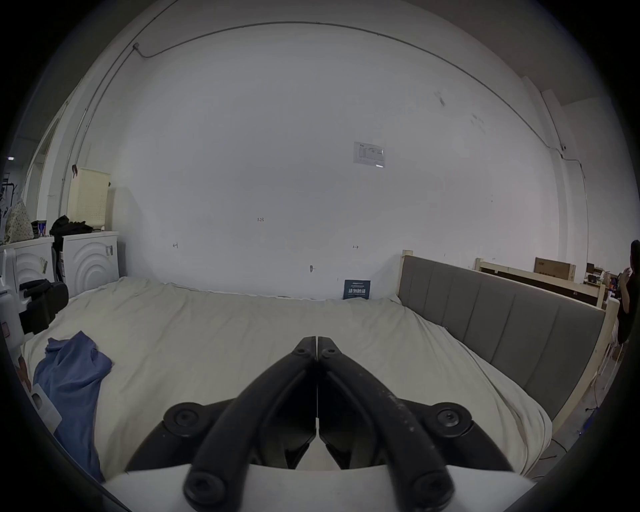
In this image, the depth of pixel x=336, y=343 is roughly 63.3 centimeters.
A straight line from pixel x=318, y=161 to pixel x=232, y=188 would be 57.7 centimeters long.
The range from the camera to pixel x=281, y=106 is 103.1 centimeters.
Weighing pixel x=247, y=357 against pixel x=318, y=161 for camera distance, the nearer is pixel x=247, y=357.
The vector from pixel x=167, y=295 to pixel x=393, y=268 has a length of 142.2 centimeters.
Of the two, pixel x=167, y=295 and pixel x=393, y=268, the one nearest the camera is pixel x=167, y=295.
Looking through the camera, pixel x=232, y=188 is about 108.1 centimeters away.
